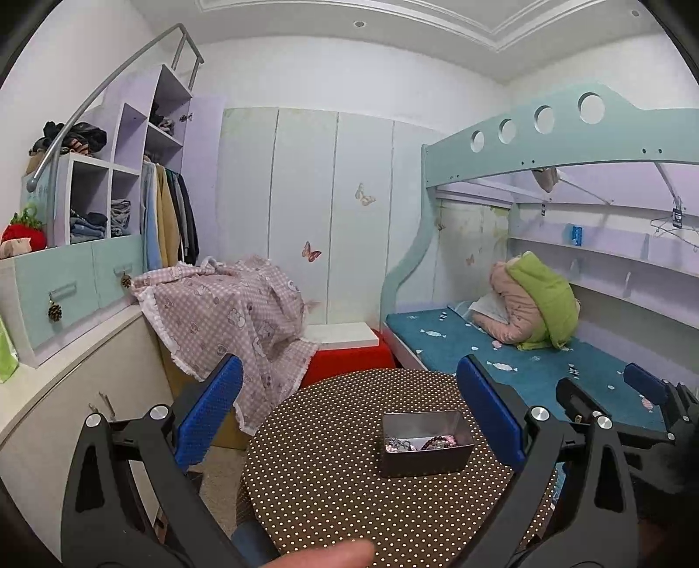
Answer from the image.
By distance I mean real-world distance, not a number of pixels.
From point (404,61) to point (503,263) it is 1.7 metres.
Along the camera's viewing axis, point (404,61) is 1.5 metres out.
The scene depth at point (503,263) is 1.6 metres.
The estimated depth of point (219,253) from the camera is 1.6 metres.
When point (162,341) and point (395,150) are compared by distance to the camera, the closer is point (162,341).
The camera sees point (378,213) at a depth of 1.8 metres.
